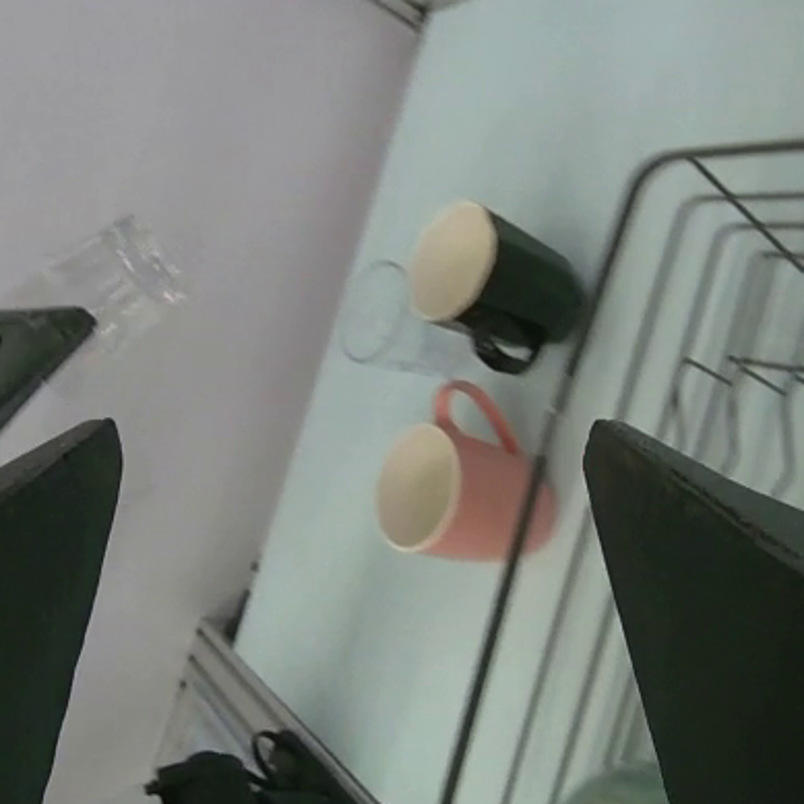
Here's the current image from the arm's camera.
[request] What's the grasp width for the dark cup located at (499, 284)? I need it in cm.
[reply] 7.7
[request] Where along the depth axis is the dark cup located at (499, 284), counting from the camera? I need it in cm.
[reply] 50.8
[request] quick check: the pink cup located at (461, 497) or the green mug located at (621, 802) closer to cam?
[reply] green mug
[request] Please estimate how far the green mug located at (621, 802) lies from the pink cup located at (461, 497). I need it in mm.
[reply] 183
